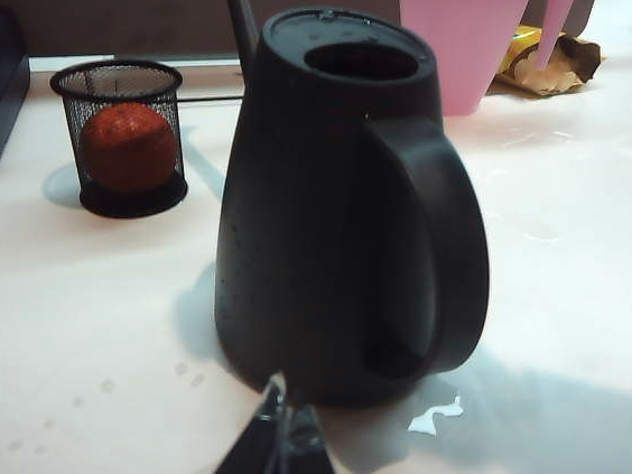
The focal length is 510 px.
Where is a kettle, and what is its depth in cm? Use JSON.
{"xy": [347, 206], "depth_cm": 21.2}
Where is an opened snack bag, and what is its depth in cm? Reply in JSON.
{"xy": [550, 79], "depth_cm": 73.2}
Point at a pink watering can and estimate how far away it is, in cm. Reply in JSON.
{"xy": [493, 15], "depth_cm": 55.5}
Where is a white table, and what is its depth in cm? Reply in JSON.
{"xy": [572, 273], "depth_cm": 37.7}
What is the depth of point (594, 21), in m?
1.210
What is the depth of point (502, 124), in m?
0.620
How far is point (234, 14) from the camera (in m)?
0.368
